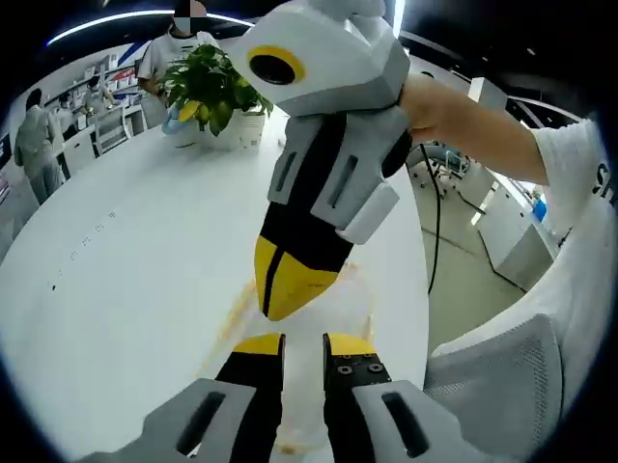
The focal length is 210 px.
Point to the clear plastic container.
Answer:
(333, 310)

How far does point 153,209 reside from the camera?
310mm

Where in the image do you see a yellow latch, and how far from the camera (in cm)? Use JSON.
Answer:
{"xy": [242, 310], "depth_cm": 22.0}

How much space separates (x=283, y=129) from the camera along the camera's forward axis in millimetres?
728

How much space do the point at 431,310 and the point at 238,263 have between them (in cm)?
137.3

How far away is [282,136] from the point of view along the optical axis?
657mm

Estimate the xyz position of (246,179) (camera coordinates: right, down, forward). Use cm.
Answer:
(-13.0, -12.6, 41.8)

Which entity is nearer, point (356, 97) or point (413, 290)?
point (356, 97)

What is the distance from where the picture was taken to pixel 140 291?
20.0 centimetres

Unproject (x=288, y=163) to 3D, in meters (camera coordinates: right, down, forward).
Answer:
(-0.011, -0.045, 0.117)

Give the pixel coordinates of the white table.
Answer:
[126, 279]

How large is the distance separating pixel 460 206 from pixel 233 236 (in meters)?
3.122

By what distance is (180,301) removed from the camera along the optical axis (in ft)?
0.684

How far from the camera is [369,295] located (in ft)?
0.858

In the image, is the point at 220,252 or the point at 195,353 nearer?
the point at 195,353

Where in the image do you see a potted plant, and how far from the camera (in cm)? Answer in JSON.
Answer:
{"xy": [211, 88], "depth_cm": 35.7}

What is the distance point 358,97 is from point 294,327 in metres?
0.221

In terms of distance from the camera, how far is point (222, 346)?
0.184 meters

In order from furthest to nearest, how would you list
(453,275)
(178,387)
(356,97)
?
(453,275) → (178,387) → (356,97)

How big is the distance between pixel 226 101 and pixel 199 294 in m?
0.445

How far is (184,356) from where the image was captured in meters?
0.164
